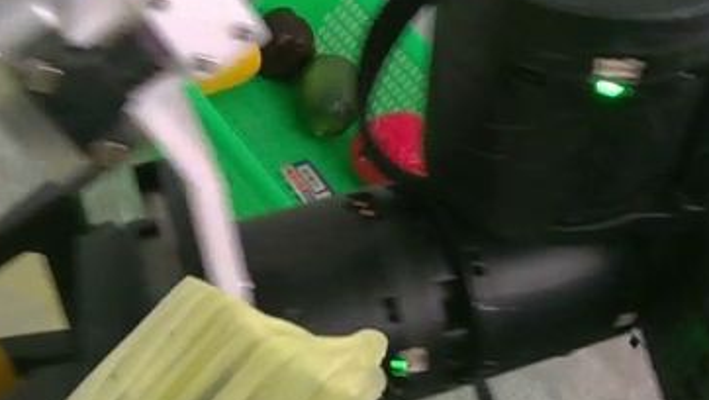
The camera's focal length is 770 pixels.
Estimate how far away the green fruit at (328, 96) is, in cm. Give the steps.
Actual size ≈ 6.7 cm
Opposite edges: (328, 55), (328, 136)
Size in pixels = 136 − 55 = 81 px
Depth = focal length × actual size / size in pixels = 770 × 6.7 / 81 = 63.7 cm
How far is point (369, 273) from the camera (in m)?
0.17
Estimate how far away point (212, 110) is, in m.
0.47
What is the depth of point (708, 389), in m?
0.18
